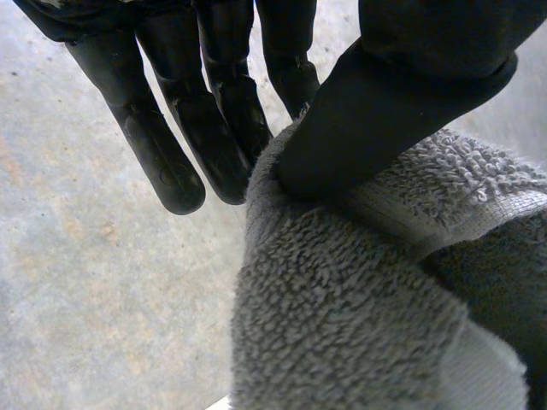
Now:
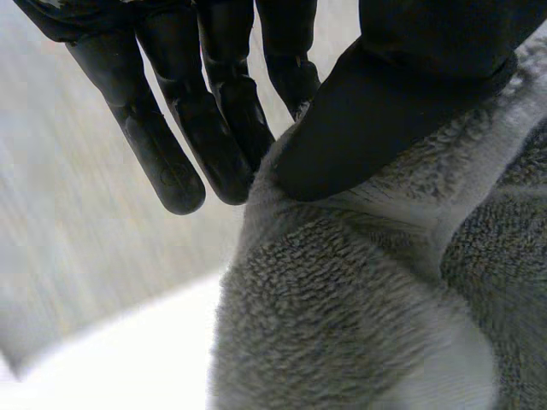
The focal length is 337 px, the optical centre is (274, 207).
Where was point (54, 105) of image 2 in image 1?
[71, 276]
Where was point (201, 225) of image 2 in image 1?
[195, 357]
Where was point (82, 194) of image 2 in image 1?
[93, 345]
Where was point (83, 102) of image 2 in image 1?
[94, 270]
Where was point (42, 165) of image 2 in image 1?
[61, 326]
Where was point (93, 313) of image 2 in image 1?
out of view
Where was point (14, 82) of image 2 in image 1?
[42, 264]
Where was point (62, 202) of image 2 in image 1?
[77, 355]
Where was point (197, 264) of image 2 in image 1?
[193, 394]
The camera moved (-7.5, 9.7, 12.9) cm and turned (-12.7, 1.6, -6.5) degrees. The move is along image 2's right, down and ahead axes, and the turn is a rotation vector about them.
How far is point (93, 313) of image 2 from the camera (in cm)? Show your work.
Same point in image 1: out of view, so can't triangulate
Depth ≈ 55.6 cm
